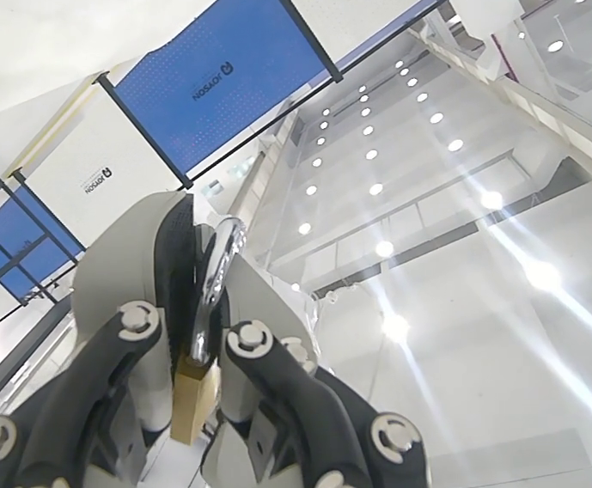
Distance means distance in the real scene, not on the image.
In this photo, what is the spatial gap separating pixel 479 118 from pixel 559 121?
5.869 ft

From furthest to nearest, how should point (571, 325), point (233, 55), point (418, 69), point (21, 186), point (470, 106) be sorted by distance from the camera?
point (418, 69), point (470, 106), point (571, 325), point (21, 186), point (233, 55)

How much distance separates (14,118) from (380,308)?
7.304m

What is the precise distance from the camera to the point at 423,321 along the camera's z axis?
8.210 meters

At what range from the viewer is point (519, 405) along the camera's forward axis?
7244 mm

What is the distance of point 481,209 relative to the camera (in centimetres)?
867.9

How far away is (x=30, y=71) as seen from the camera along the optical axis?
271 millimetres

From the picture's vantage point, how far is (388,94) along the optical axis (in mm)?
10467

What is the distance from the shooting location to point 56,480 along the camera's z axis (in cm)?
7.0

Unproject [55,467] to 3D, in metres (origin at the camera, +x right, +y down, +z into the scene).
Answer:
(-0.046, 0.044, 0.073)

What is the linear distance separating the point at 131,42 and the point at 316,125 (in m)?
10.888

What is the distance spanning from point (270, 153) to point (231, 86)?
6820mm

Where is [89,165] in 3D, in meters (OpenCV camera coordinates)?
(-1.869, -0.726, 3.483)

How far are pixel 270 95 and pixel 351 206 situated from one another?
652.0cm

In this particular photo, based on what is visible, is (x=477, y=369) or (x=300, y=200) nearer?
(x=477, y=369)

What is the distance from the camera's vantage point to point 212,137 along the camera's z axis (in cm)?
322.5

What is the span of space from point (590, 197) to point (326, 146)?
5.148 meters

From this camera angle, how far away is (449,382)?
7.656 metres

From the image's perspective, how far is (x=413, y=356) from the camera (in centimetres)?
799.1

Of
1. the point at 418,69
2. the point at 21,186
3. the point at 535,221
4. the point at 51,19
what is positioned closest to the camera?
the point at 51,19

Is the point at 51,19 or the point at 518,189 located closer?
the point at 51,19

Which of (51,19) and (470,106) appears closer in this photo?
(51,19)

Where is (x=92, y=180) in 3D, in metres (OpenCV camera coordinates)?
(-1.888, -0.596, 3.571)
